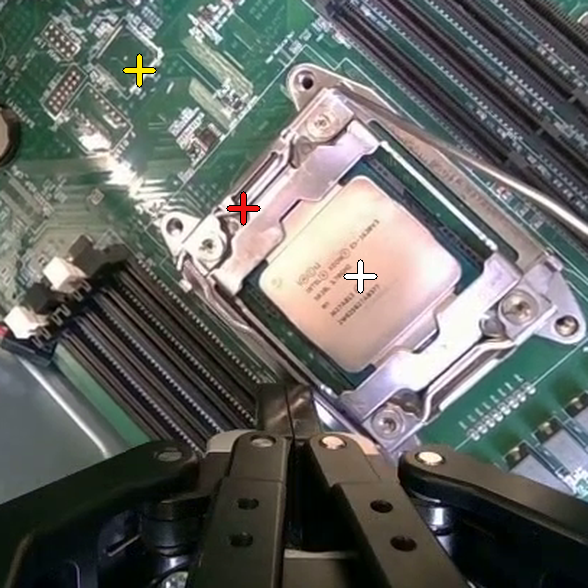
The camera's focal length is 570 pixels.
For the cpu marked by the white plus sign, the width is 4 cm.
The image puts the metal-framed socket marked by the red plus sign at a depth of 16 cm.
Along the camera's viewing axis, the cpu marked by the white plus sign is 15 cm out.
